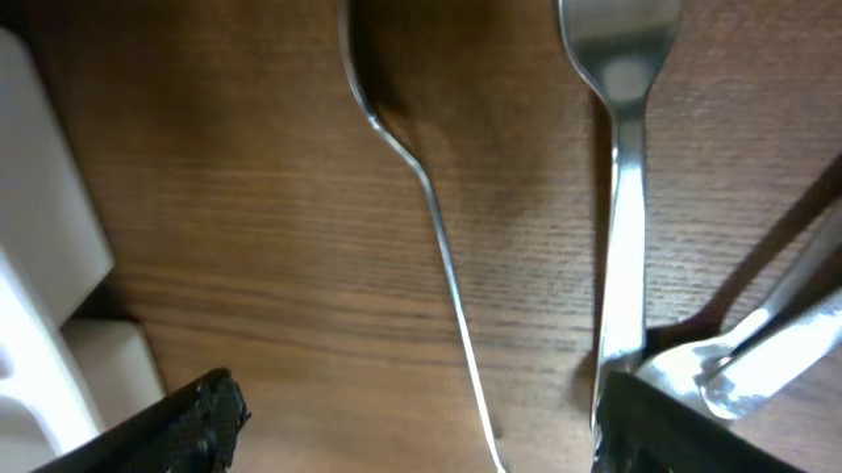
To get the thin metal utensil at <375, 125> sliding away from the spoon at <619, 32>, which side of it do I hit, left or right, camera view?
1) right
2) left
1) right
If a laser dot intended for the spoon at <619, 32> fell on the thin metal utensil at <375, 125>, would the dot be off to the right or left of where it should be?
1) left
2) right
1) left
